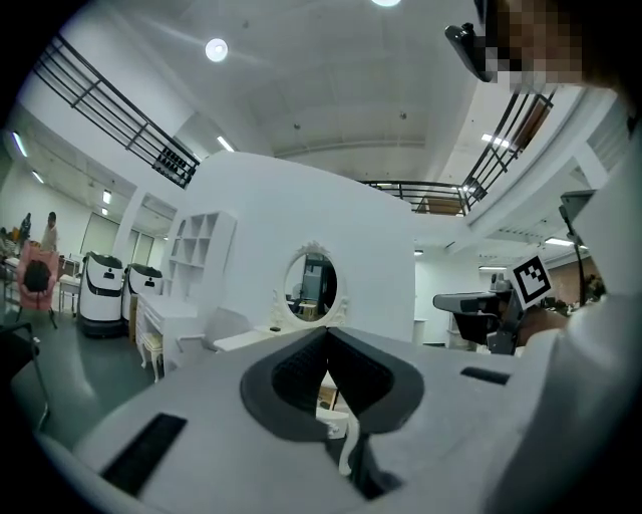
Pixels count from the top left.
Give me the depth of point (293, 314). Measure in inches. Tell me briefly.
Along the camera's viewing axis, point (293, 314) is 46.4 in out.
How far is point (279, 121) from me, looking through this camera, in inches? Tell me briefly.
The estimated depth of point (279, 121) from the camera is 144.1 in.
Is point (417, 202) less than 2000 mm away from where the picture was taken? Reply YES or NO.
NO.
